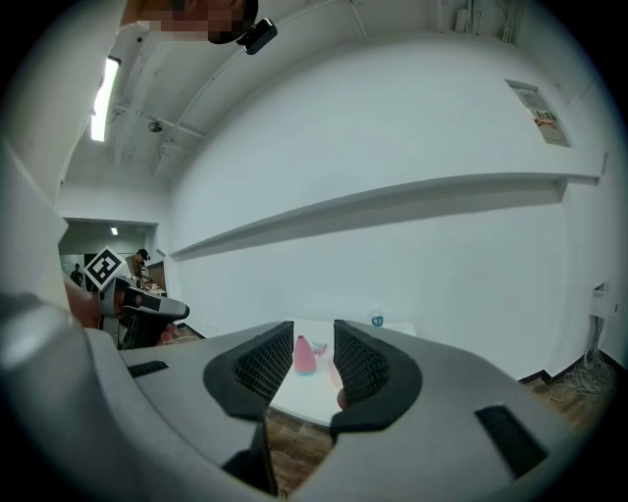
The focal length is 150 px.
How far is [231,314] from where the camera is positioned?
1422mm

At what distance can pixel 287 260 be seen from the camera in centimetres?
107.6

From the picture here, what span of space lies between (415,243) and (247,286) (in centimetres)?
132.9

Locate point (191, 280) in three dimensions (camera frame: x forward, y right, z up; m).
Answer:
(1.917, -1.865, -0.488)

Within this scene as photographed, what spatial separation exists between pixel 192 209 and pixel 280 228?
1411 mm

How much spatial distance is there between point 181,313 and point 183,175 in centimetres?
286.7

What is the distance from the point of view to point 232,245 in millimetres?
1390

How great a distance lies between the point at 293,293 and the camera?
1.05 meters

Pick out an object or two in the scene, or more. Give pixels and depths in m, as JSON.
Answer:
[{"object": "spray bottle", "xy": [304, 357], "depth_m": 0.457}]

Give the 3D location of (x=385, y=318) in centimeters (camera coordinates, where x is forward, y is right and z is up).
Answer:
(76.8, 41.9, -39.8)

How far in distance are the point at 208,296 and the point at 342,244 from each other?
1820 mm

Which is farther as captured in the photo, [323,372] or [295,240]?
[295,240]

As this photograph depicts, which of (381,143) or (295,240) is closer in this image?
(381,143)

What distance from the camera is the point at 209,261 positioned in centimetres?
161.7

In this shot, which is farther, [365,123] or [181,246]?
[181,246]

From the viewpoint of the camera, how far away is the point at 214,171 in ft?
4.41

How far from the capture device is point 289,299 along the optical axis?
106.4 cm

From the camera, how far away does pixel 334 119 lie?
0.75 meters
